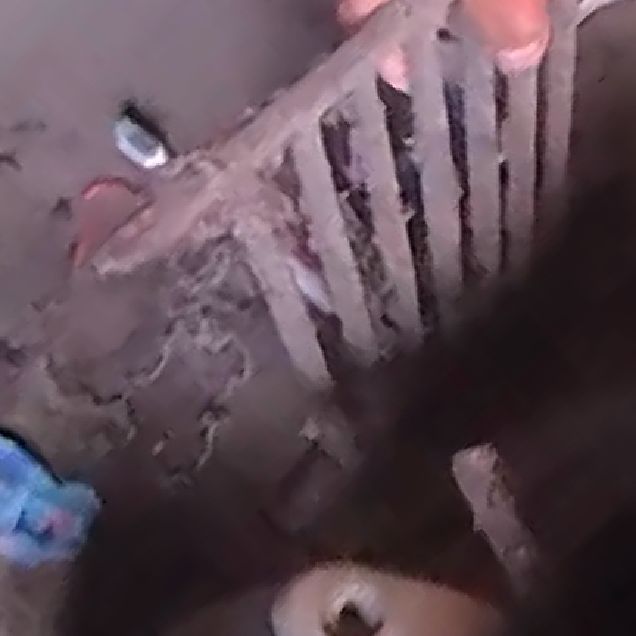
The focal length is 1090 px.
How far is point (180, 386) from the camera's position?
529mm

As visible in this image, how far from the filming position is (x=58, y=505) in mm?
510

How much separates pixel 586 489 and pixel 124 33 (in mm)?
342

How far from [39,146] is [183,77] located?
8.3 centimetres

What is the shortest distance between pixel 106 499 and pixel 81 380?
0.190 ft

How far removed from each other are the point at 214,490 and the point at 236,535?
2.3 cm

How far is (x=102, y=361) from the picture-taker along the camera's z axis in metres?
0.536

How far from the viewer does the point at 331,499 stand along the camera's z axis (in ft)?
1.639

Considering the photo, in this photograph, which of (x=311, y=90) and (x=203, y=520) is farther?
(x=203, y=520)

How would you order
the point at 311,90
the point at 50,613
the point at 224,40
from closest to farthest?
1. the point at 311,90
2. the point at 50,613
3. the point at 224,40

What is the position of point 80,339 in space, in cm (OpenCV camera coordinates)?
(-11.1, 0.9, 53.9)

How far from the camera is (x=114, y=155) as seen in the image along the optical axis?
57.5 cm

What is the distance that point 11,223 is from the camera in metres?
0.563

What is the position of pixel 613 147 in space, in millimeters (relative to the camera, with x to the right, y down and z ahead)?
(156, -90, 561)

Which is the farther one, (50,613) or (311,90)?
(50,613)

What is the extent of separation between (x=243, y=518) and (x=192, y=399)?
0.201ft

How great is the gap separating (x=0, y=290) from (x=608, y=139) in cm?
31.7

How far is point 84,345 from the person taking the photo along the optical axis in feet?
1.764

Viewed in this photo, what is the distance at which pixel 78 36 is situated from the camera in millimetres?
598

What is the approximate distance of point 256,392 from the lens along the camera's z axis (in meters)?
0.523

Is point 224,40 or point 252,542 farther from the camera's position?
point 224,40

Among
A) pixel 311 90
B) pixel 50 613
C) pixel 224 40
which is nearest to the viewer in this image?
pixel 311 90

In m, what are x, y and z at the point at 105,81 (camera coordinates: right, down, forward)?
(-0.111, -0.126, 0.589)
